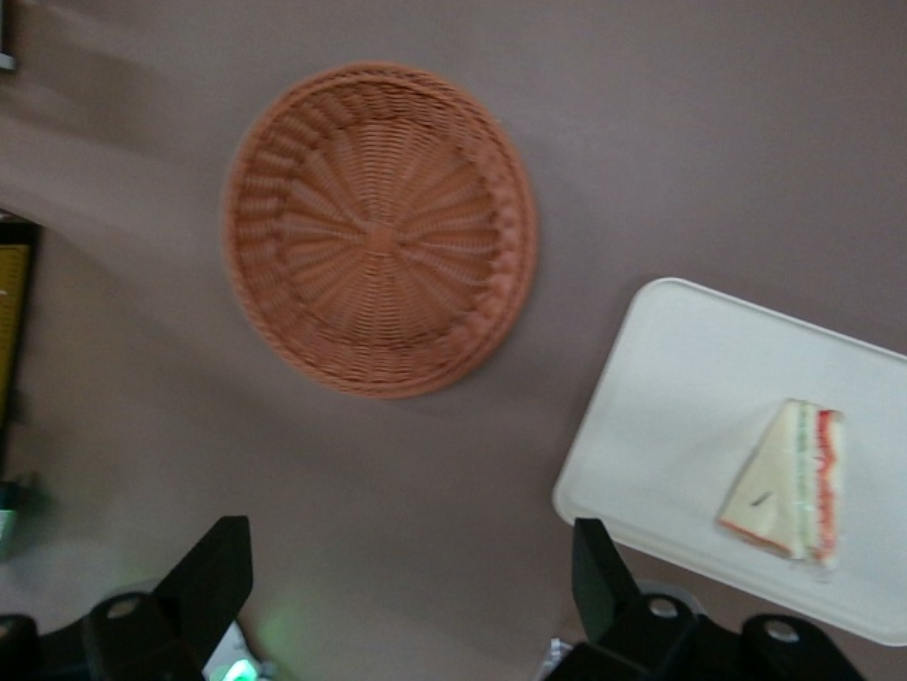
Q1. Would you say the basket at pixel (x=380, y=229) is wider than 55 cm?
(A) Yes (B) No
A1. B

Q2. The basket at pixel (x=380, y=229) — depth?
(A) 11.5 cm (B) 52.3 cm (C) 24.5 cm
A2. B

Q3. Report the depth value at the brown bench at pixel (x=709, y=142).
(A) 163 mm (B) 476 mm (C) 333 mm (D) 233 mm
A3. B

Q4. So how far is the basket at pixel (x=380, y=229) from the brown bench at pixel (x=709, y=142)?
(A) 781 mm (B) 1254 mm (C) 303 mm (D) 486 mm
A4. C

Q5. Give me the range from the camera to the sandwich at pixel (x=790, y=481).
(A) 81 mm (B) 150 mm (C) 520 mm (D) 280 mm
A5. C

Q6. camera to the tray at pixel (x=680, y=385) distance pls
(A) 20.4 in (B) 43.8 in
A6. A

